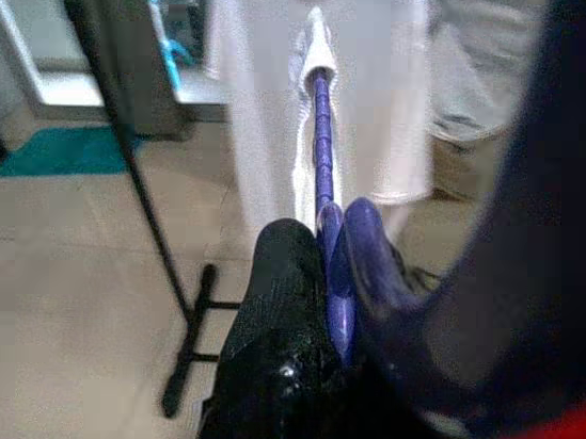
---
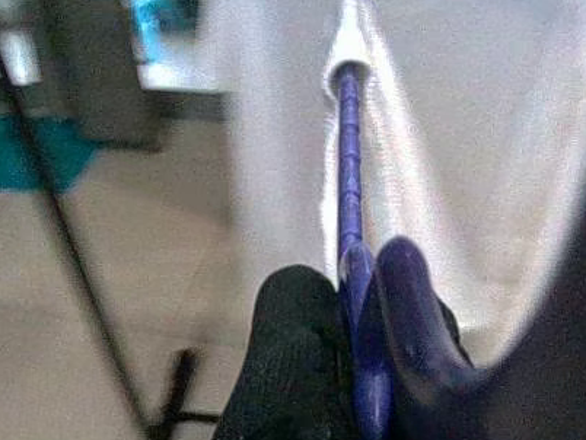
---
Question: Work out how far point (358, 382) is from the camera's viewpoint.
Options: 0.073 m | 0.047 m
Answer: 0.073 m

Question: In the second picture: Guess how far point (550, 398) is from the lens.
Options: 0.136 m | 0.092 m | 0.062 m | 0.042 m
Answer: 0.062 m

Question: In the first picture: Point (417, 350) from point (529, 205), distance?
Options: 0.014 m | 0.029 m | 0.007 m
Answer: 0.029 m

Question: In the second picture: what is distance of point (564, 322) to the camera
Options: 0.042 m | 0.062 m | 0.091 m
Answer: 0.062 m

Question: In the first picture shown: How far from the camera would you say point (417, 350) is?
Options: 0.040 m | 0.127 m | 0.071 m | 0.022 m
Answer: 0.071 m

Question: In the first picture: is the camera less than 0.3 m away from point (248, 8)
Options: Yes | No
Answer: No

